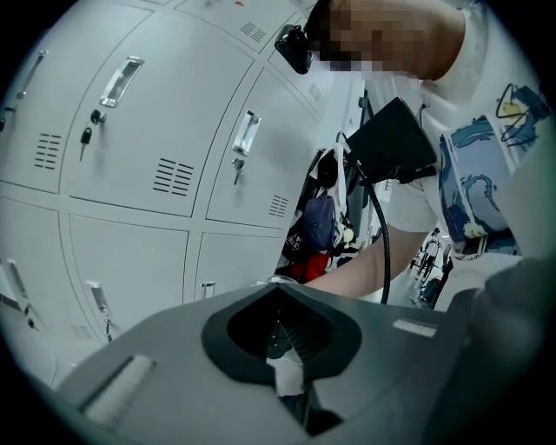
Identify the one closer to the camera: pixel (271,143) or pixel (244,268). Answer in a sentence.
I'd say pixel (271,143).
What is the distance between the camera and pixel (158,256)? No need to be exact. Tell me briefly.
Maybe 21 centimeters.
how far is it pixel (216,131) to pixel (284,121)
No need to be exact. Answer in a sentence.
They're about 19 centimeters apart.
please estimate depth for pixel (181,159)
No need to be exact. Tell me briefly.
About 19 centimeters.
